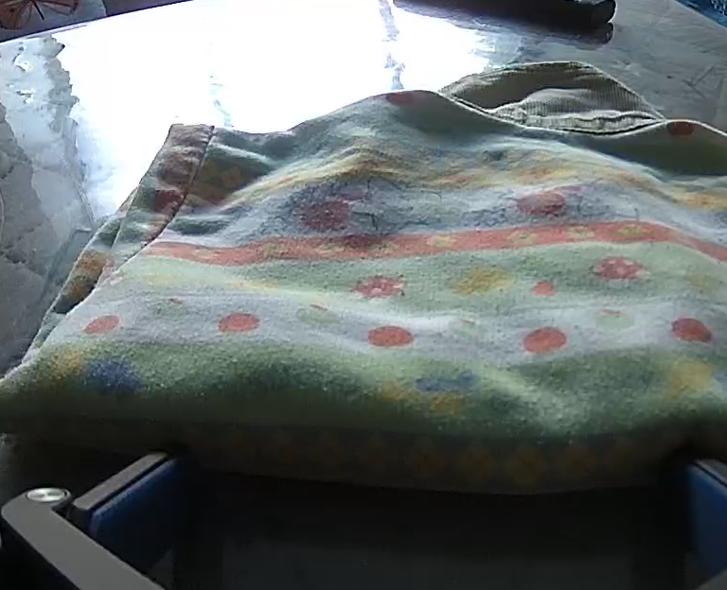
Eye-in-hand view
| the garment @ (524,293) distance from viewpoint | 14.5 centimeters. |
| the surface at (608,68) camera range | 35.5 centimeters. |
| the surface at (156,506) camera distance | 11.1 centimeters. |
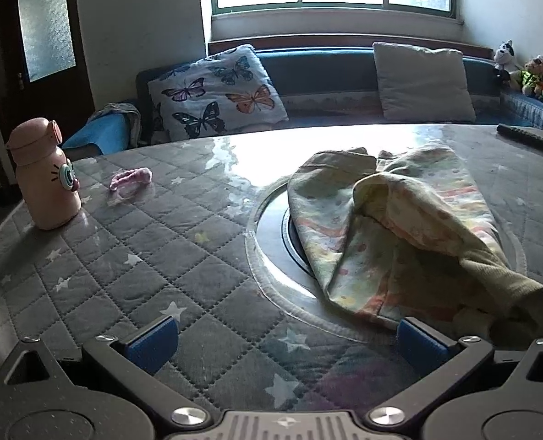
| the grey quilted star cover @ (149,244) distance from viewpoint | 36.0 centimeters. |
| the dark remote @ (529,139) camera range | 56.1 centimeters. |
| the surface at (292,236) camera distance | 35.9 centimeters. |
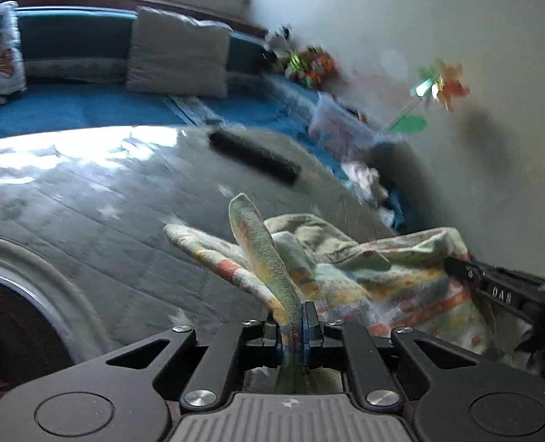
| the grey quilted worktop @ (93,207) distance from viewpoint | 28.5 centimeters. |
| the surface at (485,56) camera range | 106.3 centimeters. |
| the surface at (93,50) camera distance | 122.4 centimeters. |
